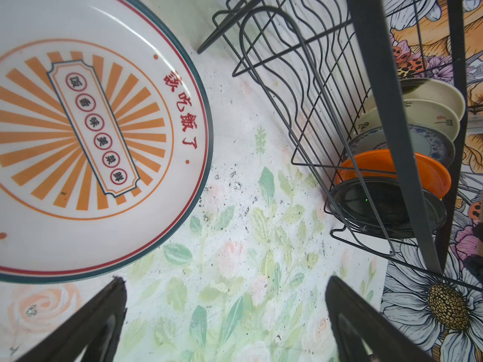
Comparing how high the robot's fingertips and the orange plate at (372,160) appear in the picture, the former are lower.
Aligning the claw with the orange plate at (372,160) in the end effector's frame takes 228 mm to the right and 35 mm down.
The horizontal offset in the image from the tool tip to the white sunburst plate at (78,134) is 97 mm to the left.
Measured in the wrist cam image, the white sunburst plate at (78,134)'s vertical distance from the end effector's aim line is 49 mm up.
